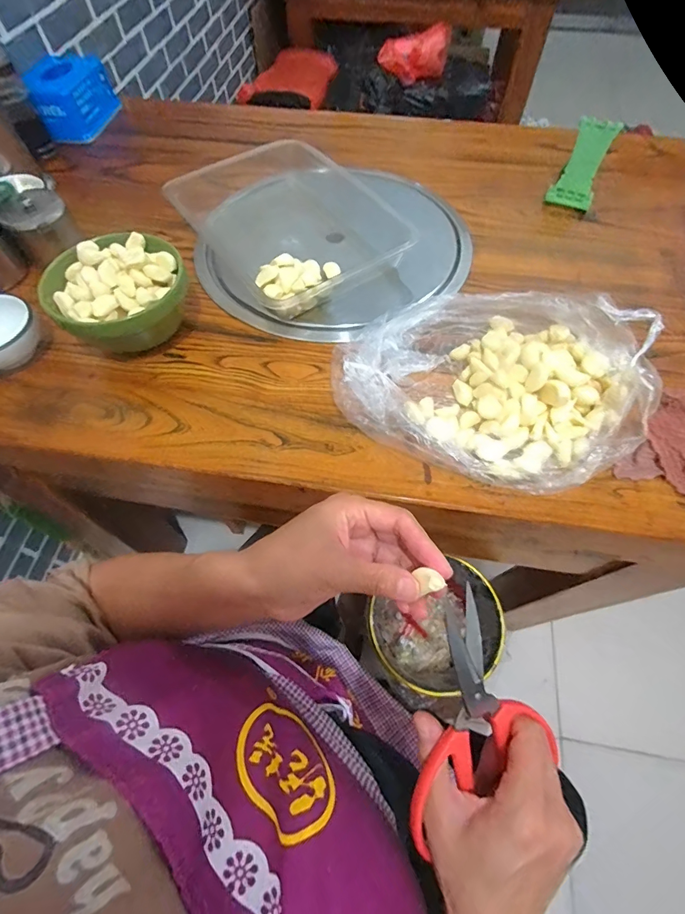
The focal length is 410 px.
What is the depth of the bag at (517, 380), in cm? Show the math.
Edge pixels: (332, 387), (661, 397)
Physical span ≈ 34.6 cm
Span in the image = √((661 − 332)² + (397 − 387)²) = 329 px
Depth = focal length × physical span ÷ span in the image = 410 × 34.6 ÷ 329 = 43.1 cm
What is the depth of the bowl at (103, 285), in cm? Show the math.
Edge pixels: (37, 290), (187, 290)
Physical span ≈ 17.1 cm
Span in the image = 187 − 37 = 150 px
Depth = focal length × physical span ÷ span in the image = 410 × 17.1 ÷ 150 = 46.7 cm
